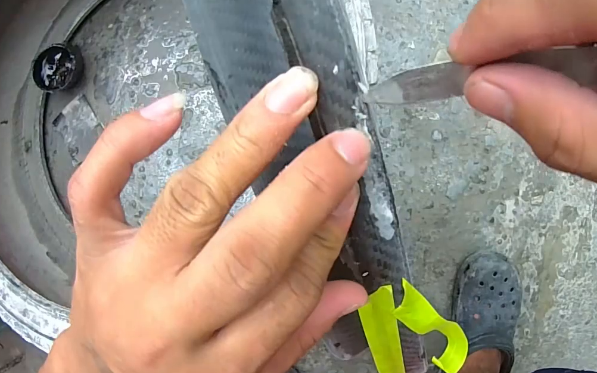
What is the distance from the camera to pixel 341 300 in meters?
0.14

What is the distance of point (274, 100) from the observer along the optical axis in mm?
104

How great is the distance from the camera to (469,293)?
0.45m

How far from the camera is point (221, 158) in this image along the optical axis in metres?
0.10

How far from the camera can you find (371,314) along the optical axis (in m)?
0.17

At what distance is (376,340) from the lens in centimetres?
18.5

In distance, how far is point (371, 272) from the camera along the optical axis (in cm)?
15.1

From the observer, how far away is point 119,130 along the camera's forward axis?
98 mm
